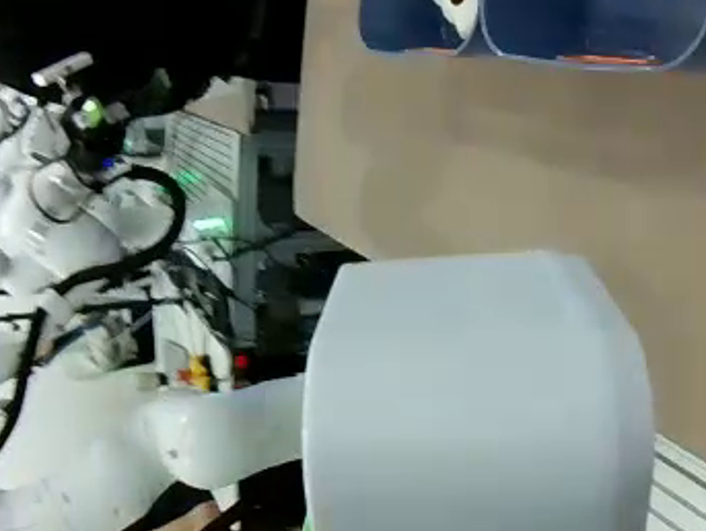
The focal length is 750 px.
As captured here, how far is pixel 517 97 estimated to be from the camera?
60.8 centimetres

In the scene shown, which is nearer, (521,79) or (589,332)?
(589,332)

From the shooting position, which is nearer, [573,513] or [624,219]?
[573,513]

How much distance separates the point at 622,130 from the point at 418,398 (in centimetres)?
46.4

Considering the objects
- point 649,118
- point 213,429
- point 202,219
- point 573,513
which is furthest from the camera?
point 202,219

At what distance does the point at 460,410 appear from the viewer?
84 millimetres

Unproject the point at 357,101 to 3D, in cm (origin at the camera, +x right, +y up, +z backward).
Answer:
(0.3, 19.8, -89.0)

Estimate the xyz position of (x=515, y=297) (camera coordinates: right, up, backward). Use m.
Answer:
(0.022, -0.004, -0.098)

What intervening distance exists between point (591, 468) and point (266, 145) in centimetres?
200.7

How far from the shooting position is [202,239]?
2036mm

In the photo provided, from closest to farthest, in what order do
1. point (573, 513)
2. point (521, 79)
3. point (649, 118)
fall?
1. point (573, 513)
2. point (649, 118)
3. point (521, 79)

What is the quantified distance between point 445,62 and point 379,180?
0.582ft

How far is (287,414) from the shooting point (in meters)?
0.912

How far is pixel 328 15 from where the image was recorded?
96.8 cm

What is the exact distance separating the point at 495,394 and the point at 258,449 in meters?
0.832

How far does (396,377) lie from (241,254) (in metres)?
1.939

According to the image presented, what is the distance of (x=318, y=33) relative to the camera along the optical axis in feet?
3.279

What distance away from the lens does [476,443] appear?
0.082 metres

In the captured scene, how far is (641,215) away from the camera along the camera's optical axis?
48.7 cm

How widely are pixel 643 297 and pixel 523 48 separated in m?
0.191

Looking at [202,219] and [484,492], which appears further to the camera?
[202,219]

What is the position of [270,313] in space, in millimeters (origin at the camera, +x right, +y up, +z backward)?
(-236, -136, -2121)

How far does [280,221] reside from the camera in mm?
2122
